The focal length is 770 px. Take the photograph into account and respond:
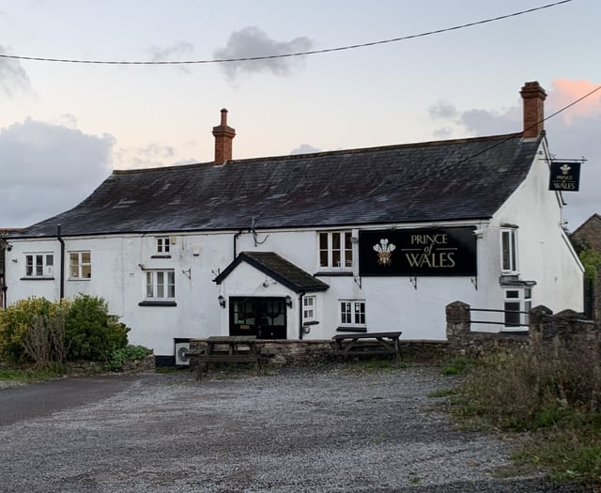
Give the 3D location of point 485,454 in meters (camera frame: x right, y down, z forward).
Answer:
(2.35, 2.64, 9.76)

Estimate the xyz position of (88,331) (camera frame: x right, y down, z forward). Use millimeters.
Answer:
(-6502, 2624, 23688)

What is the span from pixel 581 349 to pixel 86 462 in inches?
296

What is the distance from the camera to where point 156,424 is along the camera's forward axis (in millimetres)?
13578

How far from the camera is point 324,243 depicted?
26.7m

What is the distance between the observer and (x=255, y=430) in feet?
40.7

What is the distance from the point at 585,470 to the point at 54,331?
17.9 m

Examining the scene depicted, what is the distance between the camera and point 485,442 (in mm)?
10445

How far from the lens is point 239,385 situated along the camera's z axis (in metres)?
18.8

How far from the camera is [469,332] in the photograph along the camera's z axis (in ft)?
65.5

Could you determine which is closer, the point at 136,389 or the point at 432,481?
the point at 432,481

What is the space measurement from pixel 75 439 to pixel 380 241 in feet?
47.4

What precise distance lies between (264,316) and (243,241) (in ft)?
10.8

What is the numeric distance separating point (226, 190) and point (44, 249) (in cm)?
807

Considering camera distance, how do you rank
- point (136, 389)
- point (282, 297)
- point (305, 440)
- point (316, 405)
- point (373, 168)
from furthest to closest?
point (373, 168), point (282, 297), point (136, 389), point (316, 405), point (305, 440)

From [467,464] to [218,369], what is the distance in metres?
13.2

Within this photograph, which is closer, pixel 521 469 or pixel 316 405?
pixel 521 469

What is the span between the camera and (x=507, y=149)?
27484 millimetres

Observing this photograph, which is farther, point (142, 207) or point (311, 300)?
point (142, 207)

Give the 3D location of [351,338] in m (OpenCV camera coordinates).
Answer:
(1.49, 2.68, 22.44)

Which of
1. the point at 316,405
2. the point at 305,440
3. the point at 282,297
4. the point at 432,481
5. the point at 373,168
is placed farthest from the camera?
the point at 373,168

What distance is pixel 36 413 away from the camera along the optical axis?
15.7 meters

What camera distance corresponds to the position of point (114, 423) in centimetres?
1396
